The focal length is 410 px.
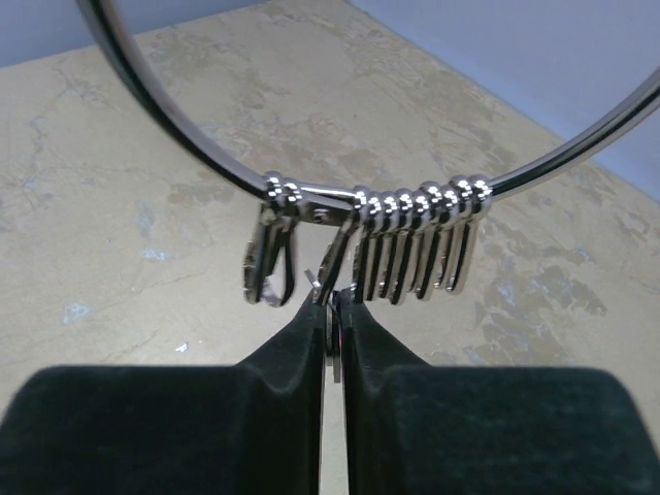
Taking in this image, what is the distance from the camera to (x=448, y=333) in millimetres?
320

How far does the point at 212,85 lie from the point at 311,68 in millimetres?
128

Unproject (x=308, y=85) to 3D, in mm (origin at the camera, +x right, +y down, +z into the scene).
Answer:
(-34, -205, 494)

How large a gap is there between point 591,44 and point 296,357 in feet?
1.76

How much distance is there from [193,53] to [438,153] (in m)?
0.33

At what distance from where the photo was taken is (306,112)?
462 mm

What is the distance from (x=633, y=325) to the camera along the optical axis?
34.4cm

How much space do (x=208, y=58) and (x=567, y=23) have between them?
1.405ft

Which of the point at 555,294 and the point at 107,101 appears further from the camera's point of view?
the point at 107,101

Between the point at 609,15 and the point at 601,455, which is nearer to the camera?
the point at 601,455

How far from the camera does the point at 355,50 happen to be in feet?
1.82

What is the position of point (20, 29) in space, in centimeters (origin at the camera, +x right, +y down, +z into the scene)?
(-36.7, -25.9, 46.5)

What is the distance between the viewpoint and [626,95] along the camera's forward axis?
1.476 feet

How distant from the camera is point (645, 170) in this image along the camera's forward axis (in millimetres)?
470

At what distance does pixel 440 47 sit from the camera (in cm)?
58.6

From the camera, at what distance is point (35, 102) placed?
0.42 metres

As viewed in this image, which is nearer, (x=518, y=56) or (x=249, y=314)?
(x=249, y=314)

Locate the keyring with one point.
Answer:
[284,190]
